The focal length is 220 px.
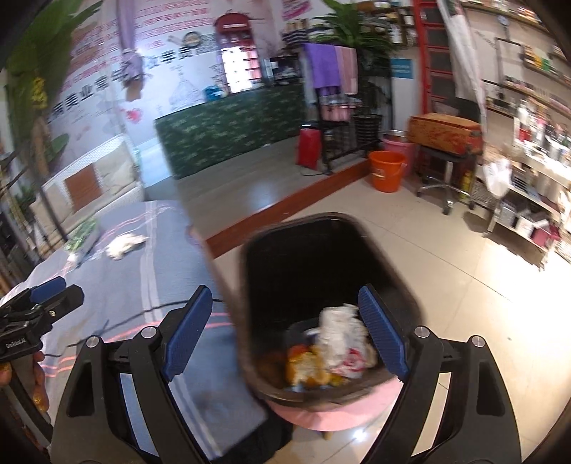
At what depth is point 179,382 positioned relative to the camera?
164 mm

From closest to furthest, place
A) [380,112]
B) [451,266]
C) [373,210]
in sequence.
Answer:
[451,266] → [373,210] → [380,112]

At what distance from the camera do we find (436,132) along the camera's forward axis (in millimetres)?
1010

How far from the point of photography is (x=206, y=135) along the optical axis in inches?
81.96

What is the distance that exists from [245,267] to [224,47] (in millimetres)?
2927

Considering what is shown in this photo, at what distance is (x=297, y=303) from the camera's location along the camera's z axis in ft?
1.558

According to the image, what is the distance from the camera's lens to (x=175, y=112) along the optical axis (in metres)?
1.794

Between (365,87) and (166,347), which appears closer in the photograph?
(166,347)

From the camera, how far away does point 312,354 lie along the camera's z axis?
1.173 ft

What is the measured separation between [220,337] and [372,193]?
4.978 ft

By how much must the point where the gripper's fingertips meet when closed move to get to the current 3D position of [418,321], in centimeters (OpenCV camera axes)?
(13.7, 5.8, 5.7)

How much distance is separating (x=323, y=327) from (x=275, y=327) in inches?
6.68

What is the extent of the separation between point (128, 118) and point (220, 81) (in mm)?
1208

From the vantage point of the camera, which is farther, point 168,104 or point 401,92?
point 168,104

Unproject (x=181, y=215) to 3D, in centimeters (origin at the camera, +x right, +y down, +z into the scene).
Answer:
(-21.5, -3.3, 41.2)

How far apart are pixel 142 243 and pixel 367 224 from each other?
118.6 cm

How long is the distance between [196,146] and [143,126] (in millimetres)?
781

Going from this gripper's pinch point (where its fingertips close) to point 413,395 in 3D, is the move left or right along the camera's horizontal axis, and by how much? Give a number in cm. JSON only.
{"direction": "right", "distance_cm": 3.4}

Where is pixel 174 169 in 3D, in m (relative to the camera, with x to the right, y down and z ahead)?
(-1.201, -0.668, 2.059)

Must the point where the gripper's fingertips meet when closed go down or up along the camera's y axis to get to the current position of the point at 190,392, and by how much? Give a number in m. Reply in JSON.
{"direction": "down", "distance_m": 0.128}

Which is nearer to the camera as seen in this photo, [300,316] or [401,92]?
[300,316]

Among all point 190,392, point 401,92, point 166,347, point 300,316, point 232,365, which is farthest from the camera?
point 401,92

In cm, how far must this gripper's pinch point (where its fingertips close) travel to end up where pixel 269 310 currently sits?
34.1

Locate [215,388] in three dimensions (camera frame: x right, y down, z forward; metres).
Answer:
(-0.078, 0.171, 0.185)

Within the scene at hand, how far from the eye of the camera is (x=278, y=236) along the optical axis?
38.5 cm

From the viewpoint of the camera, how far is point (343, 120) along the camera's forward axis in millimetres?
1459

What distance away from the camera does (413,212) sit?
4.176 ft
